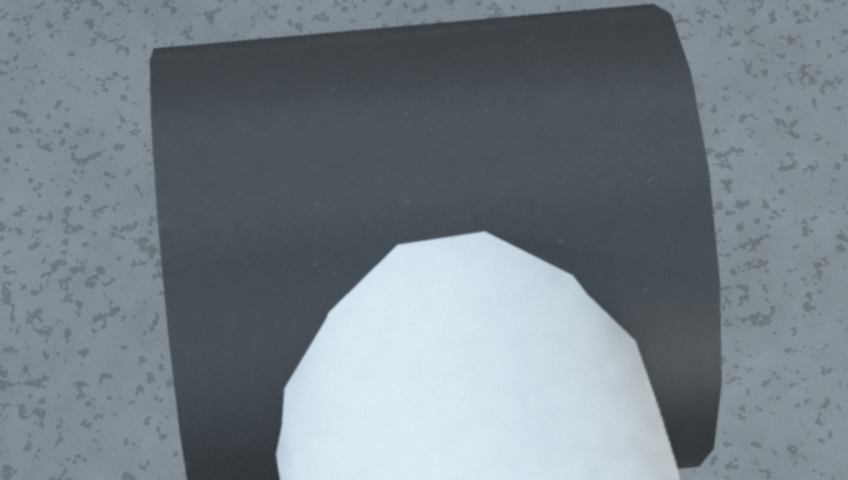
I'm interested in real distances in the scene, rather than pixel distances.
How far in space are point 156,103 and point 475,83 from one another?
70 millimetres

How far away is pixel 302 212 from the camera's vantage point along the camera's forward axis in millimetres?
526

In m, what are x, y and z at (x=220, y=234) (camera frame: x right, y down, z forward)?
(-0.043, -0.001, 0.525)

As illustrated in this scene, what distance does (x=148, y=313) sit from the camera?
3.508ft

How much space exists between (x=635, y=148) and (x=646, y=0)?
62.3 centimetres

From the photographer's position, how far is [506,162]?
0.532 m

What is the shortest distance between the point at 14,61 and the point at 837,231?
378mm

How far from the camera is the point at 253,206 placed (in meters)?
0.526

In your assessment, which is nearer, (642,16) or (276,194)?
(276,194)

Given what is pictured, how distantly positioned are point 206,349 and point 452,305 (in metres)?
0.054

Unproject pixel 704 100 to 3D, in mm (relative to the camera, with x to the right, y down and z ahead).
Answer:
(127, -63, 1121)

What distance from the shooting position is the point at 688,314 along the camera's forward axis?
20.98 inches

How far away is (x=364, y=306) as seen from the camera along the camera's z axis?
0.522 metres

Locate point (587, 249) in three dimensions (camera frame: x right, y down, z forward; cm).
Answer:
(3.5, 0.2, 52.9)

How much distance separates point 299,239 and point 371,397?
0.136 ft

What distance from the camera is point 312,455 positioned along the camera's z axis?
0.513 m

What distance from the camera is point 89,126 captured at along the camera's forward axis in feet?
3.653

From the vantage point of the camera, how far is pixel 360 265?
527mm
